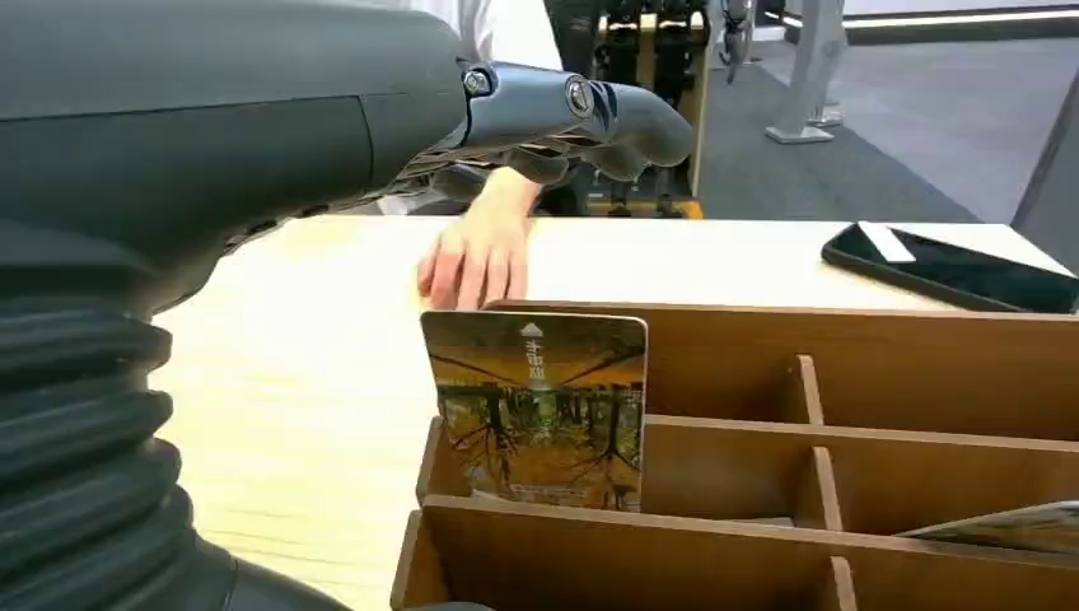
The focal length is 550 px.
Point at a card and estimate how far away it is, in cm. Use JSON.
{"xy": [536, 409], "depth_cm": 13.3}
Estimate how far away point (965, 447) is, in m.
0.123
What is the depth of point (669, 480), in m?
0.142
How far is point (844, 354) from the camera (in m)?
0.146
